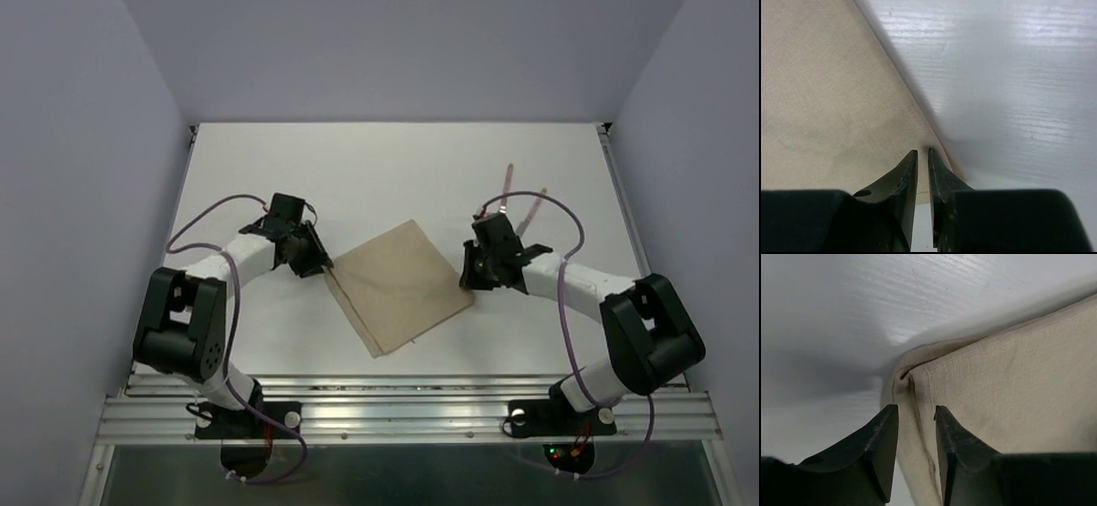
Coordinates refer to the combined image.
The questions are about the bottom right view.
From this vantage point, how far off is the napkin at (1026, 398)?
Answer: About 8.9 in
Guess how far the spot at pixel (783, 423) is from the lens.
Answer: About 5.8 in
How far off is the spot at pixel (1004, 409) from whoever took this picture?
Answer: About 8.7 in
